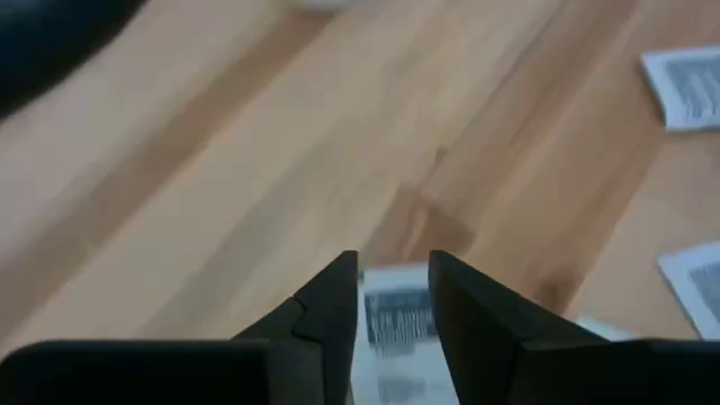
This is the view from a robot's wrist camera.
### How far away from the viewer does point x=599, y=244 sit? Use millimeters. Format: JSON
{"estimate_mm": 155}

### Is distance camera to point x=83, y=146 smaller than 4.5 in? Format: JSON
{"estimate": false}

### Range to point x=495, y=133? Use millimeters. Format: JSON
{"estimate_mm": 178}

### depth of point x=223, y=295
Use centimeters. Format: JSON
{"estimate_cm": 15.7}

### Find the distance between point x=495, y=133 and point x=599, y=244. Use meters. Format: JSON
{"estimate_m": 0.068}

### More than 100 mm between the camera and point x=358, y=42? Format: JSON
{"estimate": true}

